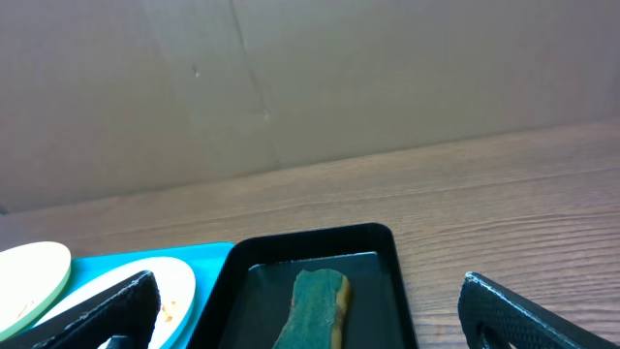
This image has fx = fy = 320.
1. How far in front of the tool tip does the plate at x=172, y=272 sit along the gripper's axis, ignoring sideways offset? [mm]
About 229 mm.
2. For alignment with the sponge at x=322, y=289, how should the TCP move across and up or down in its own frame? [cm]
Right: 1.3 cm / down: 15.3 cm.
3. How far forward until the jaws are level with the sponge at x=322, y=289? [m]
About 0.154 m.
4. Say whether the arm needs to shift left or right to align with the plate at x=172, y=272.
Left.
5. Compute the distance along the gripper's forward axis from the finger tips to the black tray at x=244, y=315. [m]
About 0.160 m.
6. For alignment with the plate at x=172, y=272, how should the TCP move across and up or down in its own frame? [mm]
Left: 168 mm / down: 203 mm.
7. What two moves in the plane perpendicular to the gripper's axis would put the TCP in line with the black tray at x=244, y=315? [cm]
Left: 6.5 cm / down: 19.5 cm.
